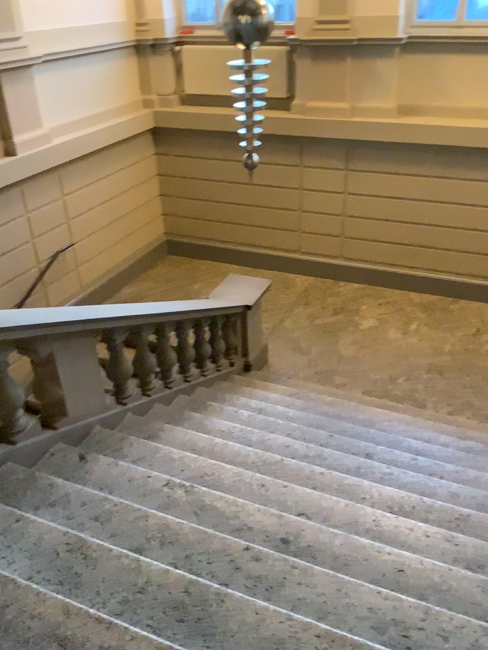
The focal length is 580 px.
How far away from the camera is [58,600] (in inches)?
77.0

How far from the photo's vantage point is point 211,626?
2.03 metres

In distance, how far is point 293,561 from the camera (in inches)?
97.1

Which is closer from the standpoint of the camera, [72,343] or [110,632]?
[110,632]

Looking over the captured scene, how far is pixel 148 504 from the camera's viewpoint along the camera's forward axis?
2.81 metres

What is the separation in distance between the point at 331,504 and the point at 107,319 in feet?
5.51

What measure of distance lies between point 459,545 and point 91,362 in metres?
2.31

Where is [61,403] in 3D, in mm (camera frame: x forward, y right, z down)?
(3424, -1079, 465)

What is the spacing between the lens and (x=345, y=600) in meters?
2.27

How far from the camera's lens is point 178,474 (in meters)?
3.21

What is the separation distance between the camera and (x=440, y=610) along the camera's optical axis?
227 centimetres

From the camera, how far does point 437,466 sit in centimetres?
388

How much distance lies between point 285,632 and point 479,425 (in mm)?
3393

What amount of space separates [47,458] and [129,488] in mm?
516

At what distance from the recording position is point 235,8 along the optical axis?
179 inches

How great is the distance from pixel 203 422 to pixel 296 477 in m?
0.98

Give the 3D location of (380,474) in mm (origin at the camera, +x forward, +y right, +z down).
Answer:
(3616, 852, 933)

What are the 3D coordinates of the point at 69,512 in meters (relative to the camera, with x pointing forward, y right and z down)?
(2.64, -0.79, 0.85)

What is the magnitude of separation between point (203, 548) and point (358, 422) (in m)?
2.43
